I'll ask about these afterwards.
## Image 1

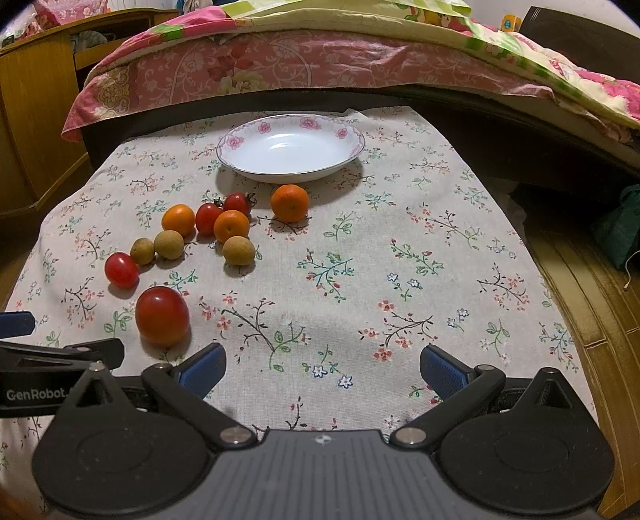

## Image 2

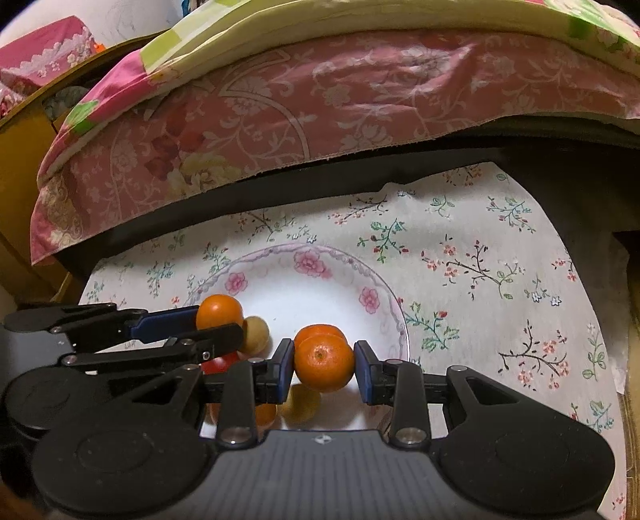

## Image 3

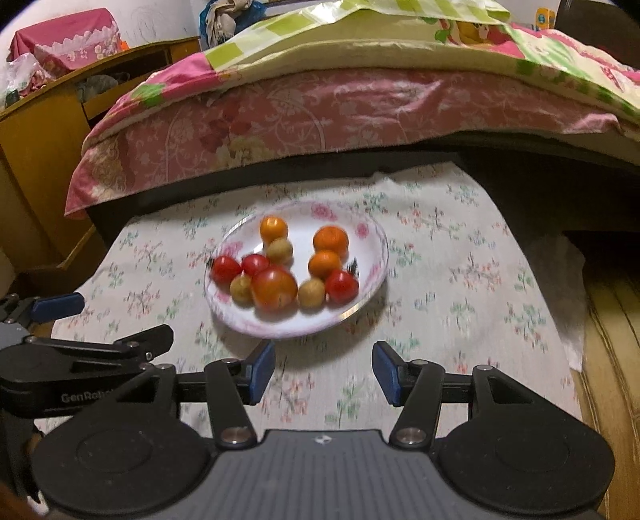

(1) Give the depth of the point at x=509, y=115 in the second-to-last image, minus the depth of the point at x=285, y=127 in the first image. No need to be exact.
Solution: -0.18 m
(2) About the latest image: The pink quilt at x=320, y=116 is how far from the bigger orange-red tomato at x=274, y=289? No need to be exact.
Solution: 0.25 m
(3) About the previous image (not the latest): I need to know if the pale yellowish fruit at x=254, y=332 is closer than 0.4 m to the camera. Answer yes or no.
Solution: yes
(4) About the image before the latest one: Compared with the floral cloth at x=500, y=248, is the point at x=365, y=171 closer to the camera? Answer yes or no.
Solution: no
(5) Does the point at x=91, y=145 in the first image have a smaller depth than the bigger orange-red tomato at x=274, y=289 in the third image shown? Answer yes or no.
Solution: no
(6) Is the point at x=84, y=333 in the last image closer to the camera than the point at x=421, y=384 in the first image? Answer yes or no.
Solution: no
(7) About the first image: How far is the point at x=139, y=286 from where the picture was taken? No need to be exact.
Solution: 0.23 m
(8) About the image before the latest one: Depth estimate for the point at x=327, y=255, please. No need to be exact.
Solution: 0.22 m
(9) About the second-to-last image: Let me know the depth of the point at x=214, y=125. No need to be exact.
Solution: 0.24 m
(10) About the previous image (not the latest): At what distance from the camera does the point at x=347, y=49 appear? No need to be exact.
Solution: 0.20 m
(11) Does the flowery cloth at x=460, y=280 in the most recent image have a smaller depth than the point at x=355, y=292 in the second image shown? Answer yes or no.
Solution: no
